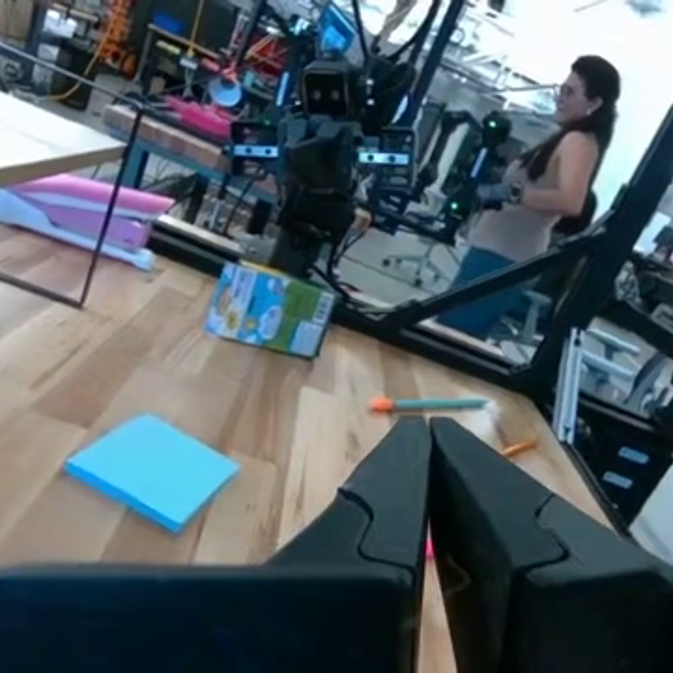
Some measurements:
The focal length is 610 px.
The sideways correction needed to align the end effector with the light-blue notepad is 16 cm to the left.
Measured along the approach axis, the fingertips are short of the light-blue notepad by 23 cm.
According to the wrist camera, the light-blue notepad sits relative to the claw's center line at 14 cm down.
